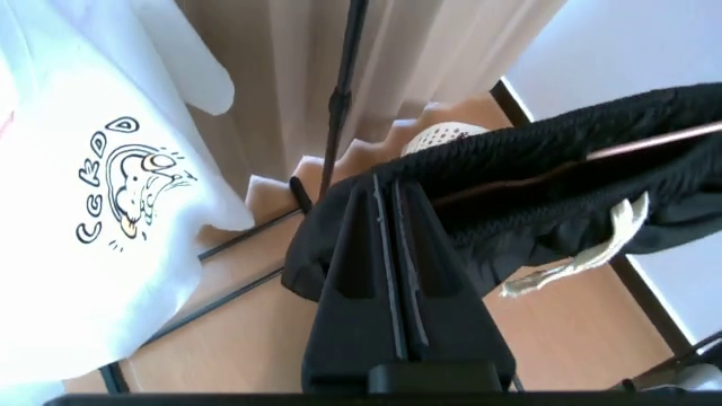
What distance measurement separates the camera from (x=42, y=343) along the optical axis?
376 mm

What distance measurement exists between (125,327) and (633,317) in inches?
67.18

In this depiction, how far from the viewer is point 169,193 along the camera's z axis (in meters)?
0.666

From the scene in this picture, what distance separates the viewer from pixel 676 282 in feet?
4.293

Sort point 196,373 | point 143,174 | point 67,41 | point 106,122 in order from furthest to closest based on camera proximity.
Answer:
point 196,373 > point 143,174 > point 106,122 > point 67,41

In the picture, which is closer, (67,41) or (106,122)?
(67,41)

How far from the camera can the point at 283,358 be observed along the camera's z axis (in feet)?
3.886

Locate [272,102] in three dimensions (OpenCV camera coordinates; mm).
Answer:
(-200, -224, 843)

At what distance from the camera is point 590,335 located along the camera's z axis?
4.548 feet

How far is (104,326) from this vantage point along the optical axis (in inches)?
18.92

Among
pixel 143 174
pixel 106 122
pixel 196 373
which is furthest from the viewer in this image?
pixel 196 373

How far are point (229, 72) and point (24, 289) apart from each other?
50.7 centimetres

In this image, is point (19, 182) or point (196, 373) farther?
point (196, 373)

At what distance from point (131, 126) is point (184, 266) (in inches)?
17.50

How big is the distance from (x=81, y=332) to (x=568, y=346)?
149.5 cm

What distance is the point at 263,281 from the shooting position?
1256 mm

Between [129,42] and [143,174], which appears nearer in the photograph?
[129,42]

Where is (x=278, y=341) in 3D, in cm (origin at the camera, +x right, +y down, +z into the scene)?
(-26.8, 46.7, 120.2)

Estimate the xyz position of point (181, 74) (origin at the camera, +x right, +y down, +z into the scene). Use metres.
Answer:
(-0.251, -0.175, 0.514)

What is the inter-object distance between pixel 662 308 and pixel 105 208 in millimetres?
1771

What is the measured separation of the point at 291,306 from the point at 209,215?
555 millimetres

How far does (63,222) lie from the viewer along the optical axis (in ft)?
1.239

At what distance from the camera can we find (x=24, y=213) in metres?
0.320
